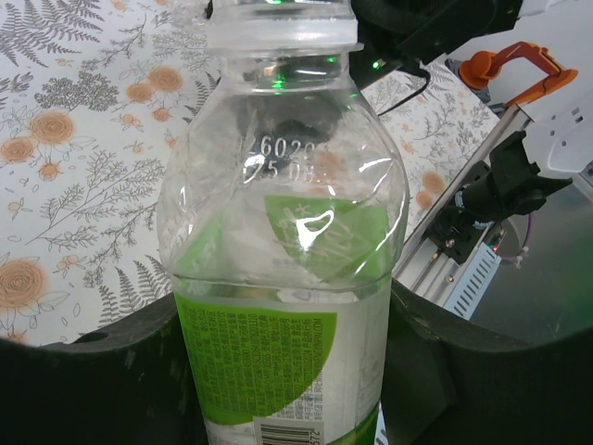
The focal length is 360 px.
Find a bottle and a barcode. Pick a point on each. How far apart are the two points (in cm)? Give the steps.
Bottle: pixel (283, 201), depth ~ 7.0 cm
Barcode: pixel (274, 431), depth ~ 8.2 cm
Difference in the image plane ~ 5.2 cm
Depth difference = 8.2 - 7.0 = 1.2 cm
Total distance = sqrt(difference in the image plane**2 + depth difference**2) = sqrt(5.2**2 + 1.2**2) = 5.3 cm
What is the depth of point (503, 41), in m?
0.668
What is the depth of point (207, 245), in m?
0.072
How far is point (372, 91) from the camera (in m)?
0.590
